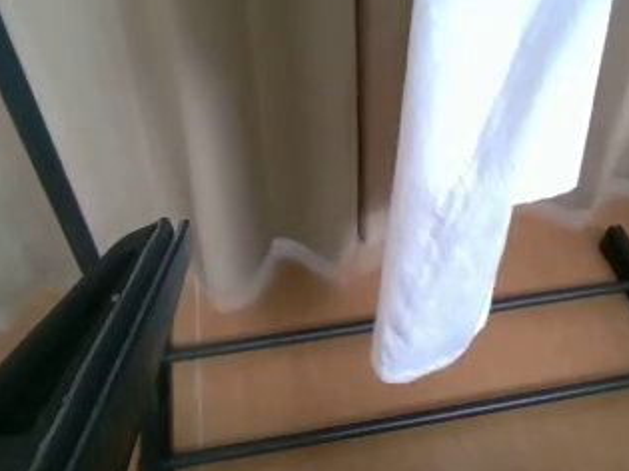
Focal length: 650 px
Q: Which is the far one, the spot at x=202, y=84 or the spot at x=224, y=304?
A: spot at x=224, y=304
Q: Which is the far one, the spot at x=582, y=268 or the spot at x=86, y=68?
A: spot at x=582, y=268
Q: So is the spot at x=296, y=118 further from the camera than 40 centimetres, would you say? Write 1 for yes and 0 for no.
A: 1
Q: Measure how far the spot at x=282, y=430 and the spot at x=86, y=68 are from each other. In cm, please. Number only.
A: 52.1
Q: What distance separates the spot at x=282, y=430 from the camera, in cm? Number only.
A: 89.2
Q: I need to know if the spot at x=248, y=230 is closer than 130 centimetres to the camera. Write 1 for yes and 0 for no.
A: 1
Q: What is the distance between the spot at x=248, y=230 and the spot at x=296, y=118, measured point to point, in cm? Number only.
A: 20.1
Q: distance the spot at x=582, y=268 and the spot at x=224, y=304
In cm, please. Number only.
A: 58.2
